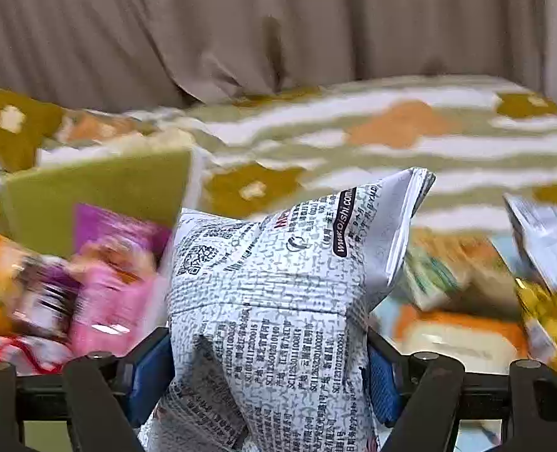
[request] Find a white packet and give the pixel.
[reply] (277, 297)
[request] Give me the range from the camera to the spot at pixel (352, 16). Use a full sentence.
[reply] The distance from the camera to the spot at pixel (352, 16) comes out to 4.6 feet.
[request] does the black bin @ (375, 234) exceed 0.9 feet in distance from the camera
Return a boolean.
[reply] I can't see the black bin here.
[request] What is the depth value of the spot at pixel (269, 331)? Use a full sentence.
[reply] Measured from the camera, the spot at pixel (269, 331) is 0.4 feet away.
